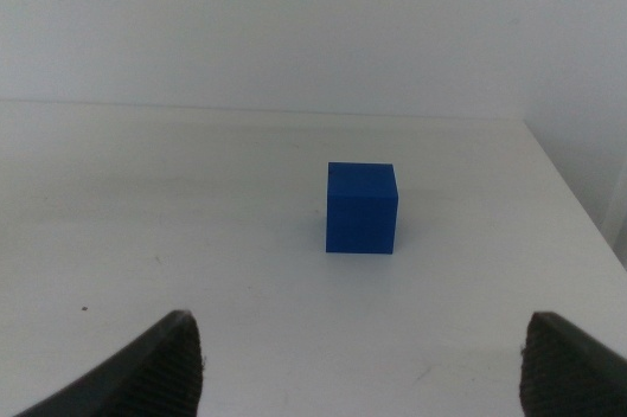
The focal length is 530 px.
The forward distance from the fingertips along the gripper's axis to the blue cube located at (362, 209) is 25.6 cm.
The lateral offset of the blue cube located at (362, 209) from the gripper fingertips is 1.2 cm to the right.
